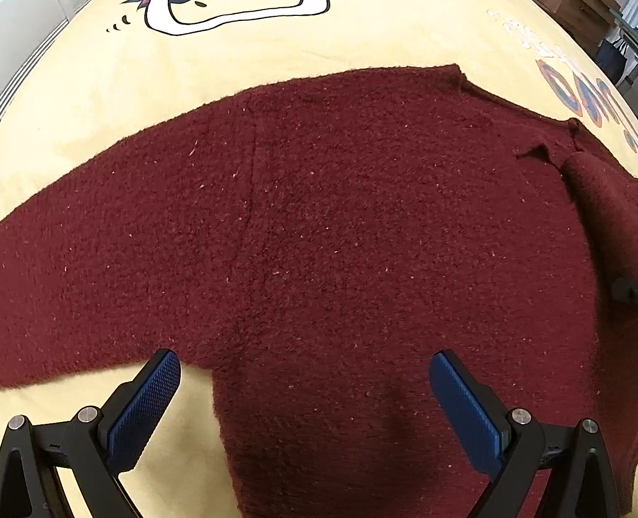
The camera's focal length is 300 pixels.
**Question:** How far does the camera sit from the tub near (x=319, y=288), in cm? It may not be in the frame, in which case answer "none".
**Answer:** none

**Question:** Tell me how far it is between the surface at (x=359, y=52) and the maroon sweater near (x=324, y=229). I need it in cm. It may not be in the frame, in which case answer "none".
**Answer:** A straight line from the surface at (x=359, y=52) to the maroon sweater near (x=324, y=229) would be 19cm long.

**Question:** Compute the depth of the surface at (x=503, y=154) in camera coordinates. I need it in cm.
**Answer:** The estimated depth of the surface at (x=503, y=154) from the camera is 19cm.

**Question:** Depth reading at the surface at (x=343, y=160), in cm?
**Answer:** The estimated depth of the surface at (x=343, y=160) from the camera is 18cm.

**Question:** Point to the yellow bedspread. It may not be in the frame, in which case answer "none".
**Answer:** (x=348, y=42)

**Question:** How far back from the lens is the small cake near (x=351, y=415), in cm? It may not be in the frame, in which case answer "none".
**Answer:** none

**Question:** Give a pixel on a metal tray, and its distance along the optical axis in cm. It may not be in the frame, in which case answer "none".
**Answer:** none

